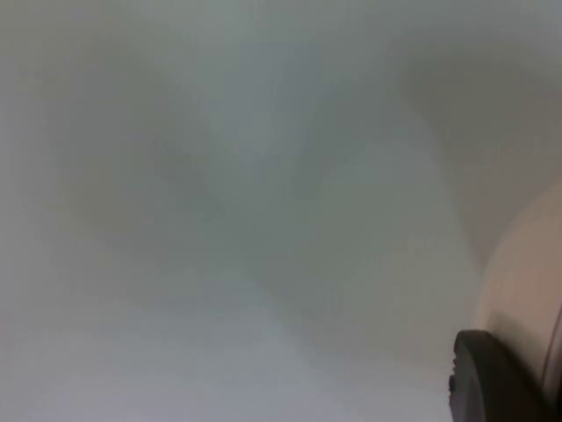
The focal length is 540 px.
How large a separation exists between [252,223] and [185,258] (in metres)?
0.028

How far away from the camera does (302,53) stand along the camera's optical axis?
0.668ft

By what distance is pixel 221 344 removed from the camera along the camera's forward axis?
0.211 metres

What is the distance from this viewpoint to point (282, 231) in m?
0.205

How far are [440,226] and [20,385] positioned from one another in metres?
0.174

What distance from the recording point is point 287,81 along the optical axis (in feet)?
0.670

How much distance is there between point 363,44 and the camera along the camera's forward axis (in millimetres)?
204

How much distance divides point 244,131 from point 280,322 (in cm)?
7.5

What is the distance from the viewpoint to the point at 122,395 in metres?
0.211

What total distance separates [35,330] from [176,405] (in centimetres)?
6.1

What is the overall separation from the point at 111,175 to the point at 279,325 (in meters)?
0.086

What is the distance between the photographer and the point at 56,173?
0.663ft

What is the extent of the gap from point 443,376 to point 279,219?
0.301ft

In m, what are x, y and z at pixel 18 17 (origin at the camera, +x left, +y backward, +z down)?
(0.096, -0.197, -0.074)

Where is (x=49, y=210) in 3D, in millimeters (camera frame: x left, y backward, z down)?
(88, -203, -4)

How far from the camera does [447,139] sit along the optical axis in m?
0.210

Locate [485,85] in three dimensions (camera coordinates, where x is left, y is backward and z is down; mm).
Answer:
(-77, -208, -52)

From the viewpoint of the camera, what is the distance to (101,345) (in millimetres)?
209
